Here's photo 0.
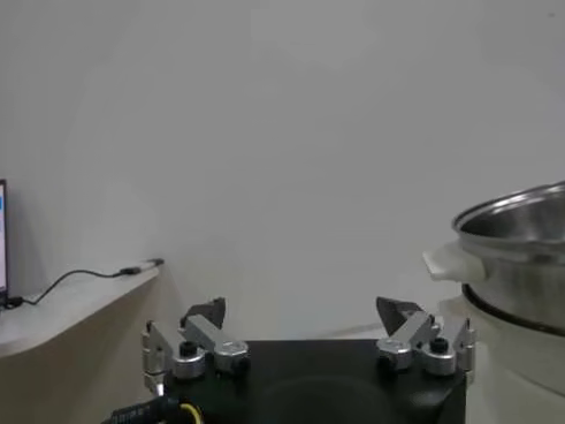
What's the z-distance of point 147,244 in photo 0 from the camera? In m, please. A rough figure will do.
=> 0.75
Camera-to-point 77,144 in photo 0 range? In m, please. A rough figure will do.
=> 0.75
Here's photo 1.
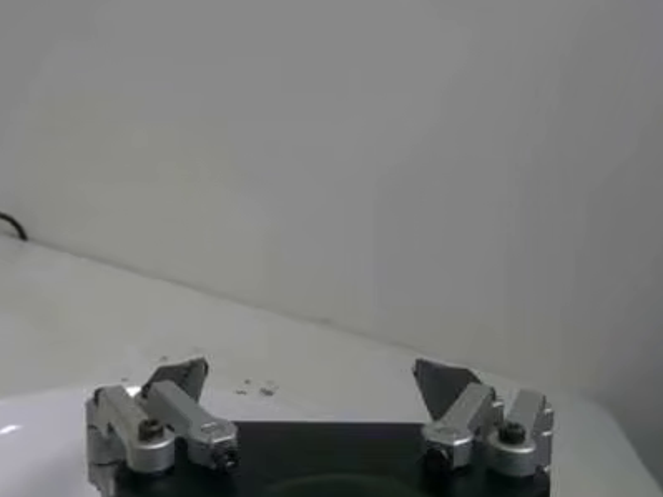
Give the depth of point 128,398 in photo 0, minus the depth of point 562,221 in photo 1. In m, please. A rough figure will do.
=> 0.31
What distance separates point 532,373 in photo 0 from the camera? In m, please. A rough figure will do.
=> 0.31
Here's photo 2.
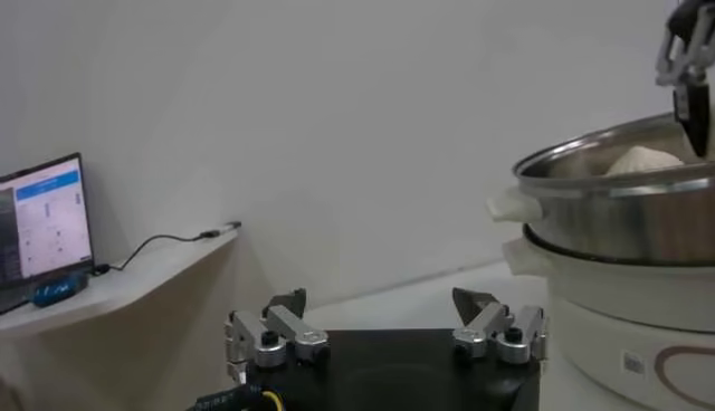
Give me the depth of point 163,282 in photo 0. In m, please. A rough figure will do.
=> 0.76
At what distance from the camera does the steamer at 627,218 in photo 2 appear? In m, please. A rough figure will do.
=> 0.27
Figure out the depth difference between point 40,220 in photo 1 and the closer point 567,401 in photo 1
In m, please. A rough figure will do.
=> 0.08
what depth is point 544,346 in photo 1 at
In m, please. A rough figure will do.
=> 0.52
